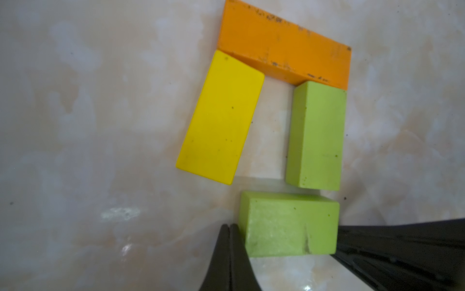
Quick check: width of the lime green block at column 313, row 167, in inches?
1.3 inches wide.

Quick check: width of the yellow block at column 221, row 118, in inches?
1.1 inches wide.

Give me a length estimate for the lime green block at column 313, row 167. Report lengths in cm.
Probably 5.9 centimeters.

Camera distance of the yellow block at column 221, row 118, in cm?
That's 8.4 centimeters.

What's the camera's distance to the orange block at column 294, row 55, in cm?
9.5 centimeters.

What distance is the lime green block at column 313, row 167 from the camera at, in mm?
It's 96 millimeters away.

